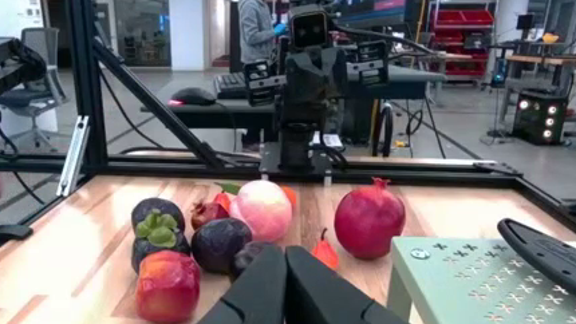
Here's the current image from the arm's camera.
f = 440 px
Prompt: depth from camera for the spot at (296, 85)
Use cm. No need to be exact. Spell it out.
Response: Fifty-six centimetres.

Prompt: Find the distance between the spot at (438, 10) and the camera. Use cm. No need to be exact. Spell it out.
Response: Five hundred twenty-seven centimetres.

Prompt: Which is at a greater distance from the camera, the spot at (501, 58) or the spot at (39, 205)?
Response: The spot at (501, 58).

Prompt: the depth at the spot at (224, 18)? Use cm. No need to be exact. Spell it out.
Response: Four hundred sixty-seven centimetres.

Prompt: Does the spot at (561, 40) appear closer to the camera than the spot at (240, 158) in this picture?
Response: No.

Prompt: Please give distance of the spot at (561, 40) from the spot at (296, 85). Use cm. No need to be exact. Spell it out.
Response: Five hundred fifty-seven centimetres.

